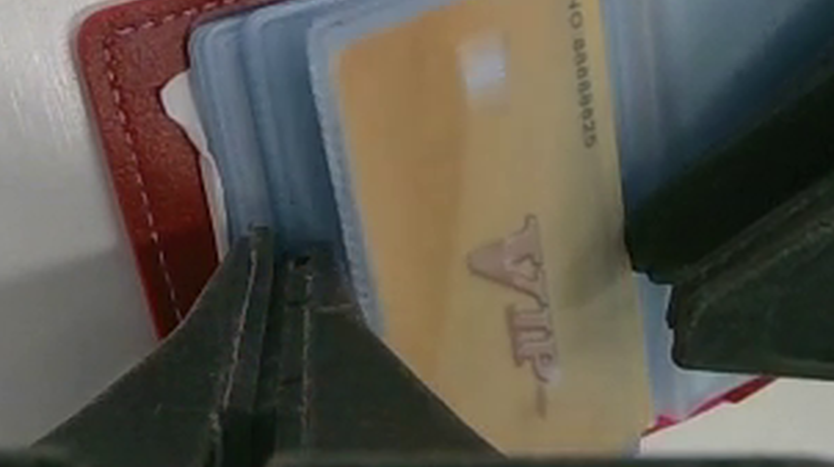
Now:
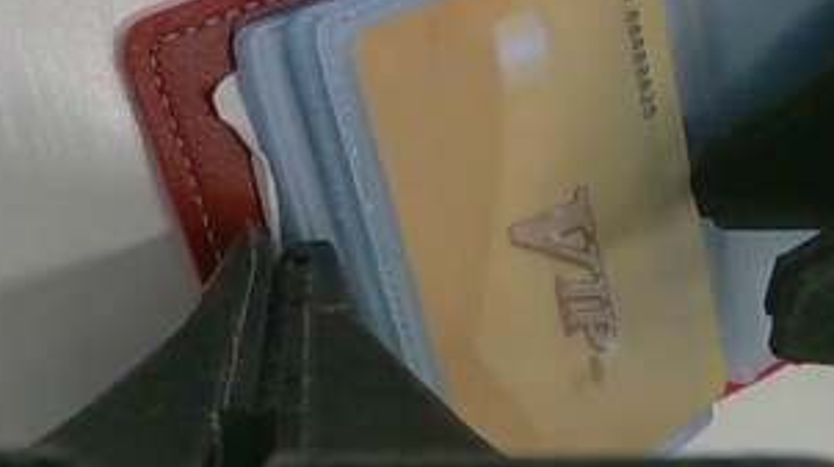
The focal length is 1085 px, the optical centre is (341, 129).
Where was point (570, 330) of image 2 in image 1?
[519, 360]
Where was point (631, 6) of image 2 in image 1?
[578, 35]
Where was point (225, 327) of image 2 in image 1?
on the gripper
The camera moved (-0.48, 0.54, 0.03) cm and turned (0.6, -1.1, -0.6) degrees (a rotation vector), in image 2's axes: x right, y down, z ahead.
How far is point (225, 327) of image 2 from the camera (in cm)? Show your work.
Same point in image 1: it moves with the camera, so can't triangulate
Depth by eye: about 10.5 cm
